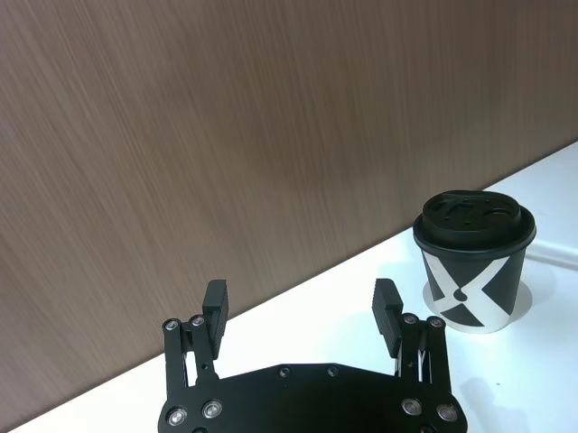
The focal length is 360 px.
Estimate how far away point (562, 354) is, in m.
0.271
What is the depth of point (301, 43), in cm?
35.7
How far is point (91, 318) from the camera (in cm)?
35.3
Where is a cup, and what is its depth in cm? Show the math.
Position in the image: (474, 262)
Edges: (416, 243), (520, 273)
Apparent span = √((520 − 416)² + (273 − 243)²) = 108 px
Actual span ≈ 8.3 cm
Distance = focal length × actual span / apparent span = 360 × 8.3 / 108 = 27.7 cm
